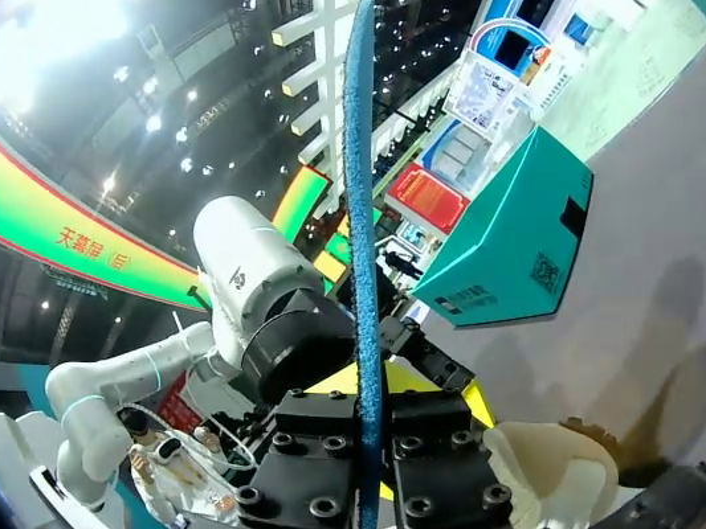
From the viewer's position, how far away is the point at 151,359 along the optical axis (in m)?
0.45

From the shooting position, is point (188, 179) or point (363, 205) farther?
point (188, 179)

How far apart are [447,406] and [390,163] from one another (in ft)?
28.85

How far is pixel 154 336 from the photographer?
21.241 ft

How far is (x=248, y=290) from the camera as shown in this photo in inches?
9.07

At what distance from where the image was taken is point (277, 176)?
744.2cm

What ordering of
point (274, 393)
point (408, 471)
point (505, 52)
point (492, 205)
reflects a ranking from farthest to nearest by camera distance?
point (505, 52) > point (492, 205) > point (274, 393) > point (408, 471)

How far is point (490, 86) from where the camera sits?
4.97m

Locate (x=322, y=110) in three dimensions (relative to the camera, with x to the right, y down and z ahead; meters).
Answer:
(-0.856, -4.029, 6.550)

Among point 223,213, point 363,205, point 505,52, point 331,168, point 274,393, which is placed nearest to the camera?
point 363,205

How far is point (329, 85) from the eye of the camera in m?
5.93

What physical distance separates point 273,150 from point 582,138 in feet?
22.16

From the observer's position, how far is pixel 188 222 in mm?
6090

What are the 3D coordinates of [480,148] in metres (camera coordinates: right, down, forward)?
(3.459, -3.213, 6.703)

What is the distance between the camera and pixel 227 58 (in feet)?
12.90

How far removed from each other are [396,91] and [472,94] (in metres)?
2.78

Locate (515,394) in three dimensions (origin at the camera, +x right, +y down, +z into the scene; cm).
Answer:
(18.7, 15.4, 26.1)

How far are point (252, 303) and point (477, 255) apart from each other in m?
0.26

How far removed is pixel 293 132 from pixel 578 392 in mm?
7720

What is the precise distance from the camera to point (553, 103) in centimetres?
412.5

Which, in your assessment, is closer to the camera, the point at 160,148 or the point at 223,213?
the point at 223,213

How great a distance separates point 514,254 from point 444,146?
316.82 inches

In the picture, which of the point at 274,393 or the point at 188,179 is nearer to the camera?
the point at 274,393
